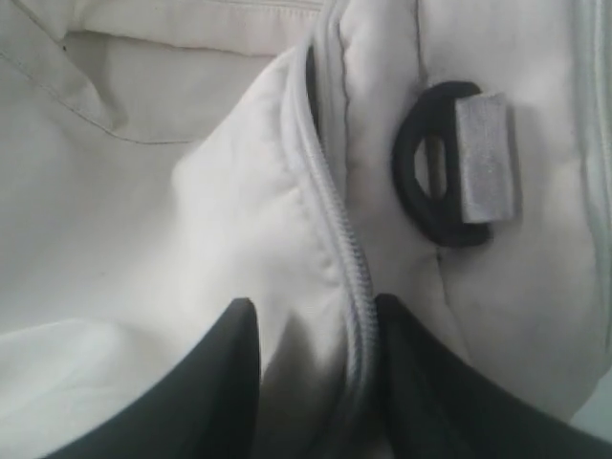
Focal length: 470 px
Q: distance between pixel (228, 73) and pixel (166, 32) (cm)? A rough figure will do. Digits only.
5
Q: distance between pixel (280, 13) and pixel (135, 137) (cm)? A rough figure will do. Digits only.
12
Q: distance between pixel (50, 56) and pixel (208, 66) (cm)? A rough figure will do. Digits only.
10
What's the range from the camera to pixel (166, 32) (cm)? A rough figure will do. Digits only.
31
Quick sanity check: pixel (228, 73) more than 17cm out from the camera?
Yes
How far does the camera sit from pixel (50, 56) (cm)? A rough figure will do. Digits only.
29
